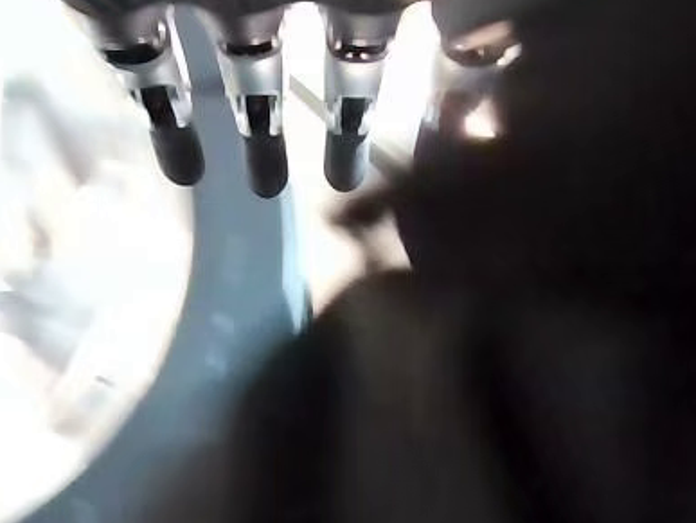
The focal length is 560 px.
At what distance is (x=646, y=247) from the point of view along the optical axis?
0.237ft

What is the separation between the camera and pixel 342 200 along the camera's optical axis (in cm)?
18.7

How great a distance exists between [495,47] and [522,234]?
2.7 cm

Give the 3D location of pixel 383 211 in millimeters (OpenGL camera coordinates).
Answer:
(7, 10, -115)

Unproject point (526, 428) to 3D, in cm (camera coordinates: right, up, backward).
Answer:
(2.2, -2.1, -7.3)

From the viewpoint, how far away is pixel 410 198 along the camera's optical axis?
0.327 feet

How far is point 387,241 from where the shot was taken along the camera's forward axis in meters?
0.11

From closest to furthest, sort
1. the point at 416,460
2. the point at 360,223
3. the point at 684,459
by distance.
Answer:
the point at 684,459, the point at 416,460, the point at 360,223

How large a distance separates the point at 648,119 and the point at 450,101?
0.074ft

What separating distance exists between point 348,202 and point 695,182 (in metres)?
0.12

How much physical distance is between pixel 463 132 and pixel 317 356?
4.9 cm

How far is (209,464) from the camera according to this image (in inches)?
3.98

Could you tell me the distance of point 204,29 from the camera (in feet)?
0.98

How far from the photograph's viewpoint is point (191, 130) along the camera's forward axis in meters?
0.12

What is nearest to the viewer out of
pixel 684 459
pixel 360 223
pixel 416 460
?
pixel 684 459

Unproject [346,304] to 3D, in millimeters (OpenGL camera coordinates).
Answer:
(0, -8, -100)

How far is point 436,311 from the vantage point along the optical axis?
0.09m

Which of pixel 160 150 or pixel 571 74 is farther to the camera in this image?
pixel 160 150

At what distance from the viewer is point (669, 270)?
0.07 meters

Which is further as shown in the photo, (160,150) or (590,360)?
(160,150)

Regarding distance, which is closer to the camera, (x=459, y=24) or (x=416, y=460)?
(x=459, y=24)
